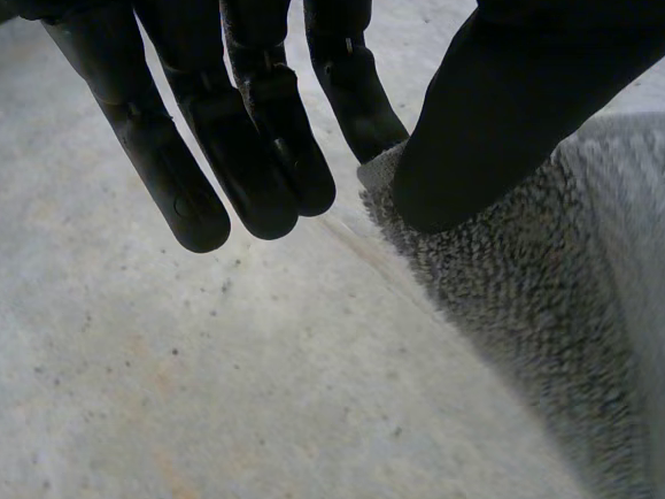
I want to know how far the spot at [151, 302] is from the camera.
60.5 cm
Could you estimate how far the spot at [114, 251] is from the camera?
65.9 cm
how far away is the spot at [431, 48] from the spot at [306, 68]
23.2 cm
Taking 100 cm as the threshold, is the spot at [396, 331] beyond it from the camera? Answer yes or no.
No
